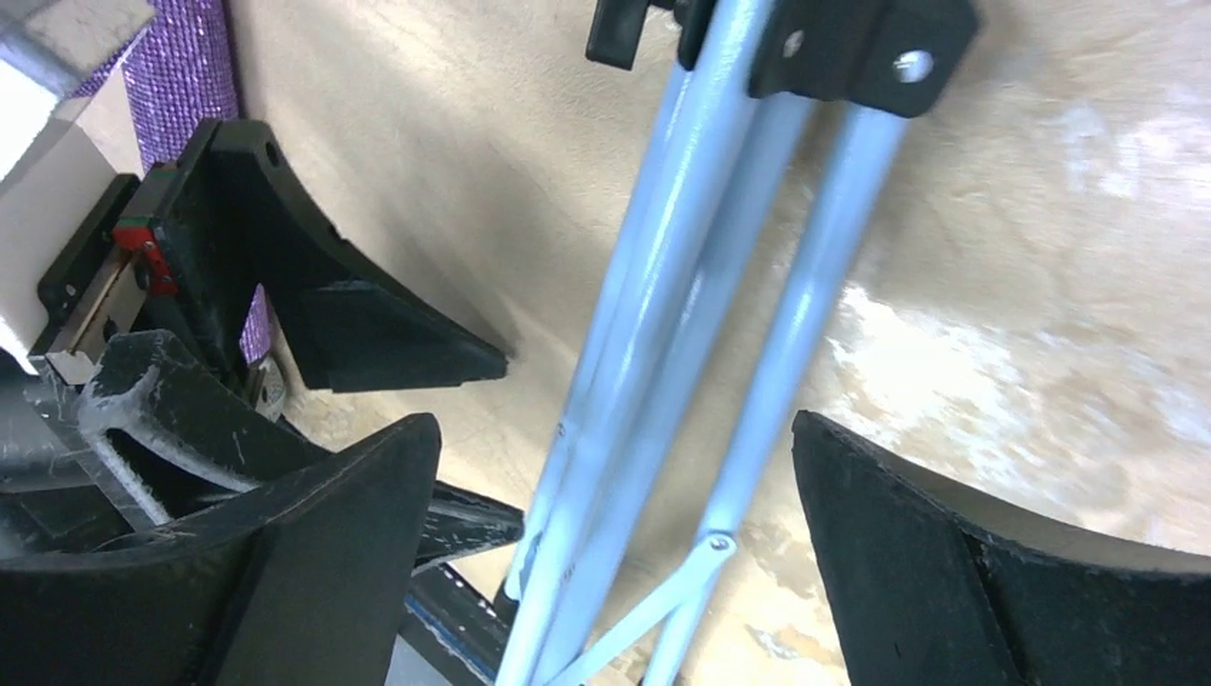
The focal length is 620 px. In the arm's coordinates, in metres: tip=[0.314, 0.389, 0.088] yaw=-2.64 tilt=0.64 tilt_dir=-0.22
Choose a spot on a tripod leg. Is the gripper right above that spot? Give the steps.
Tripod leg: pixel (871, 132)
Where the gripper would land: (661, 409)
Error right in the image: about 0.041 m
Error up in the image: about 0.073 m
Image right, in the arm's axes = (cos(yaw), sin(yaw)) = (cos(-2.64), sin(-2.64)) = (-0.877, -0.481)
Image up, in the arm's axes = (-sin(yaw), cos(yaw)) = (0.481, -0.877)
Move = error right * image right + error up * image up = 0.041 * (-0.877, -0.481) + 0.073 * (0.481, -0.877) = (-0.001, -0.084) m
Goal = tip + move = (0.314, 0.389) + (-0.001, -0.084) = (0.313, 0.305) m
Length of the move = sqrt((-0.001)^2 + (-0.084)^2) = 0.084 m
Lined up (within 0.02 m)? 0.084 >= 0.02, so no
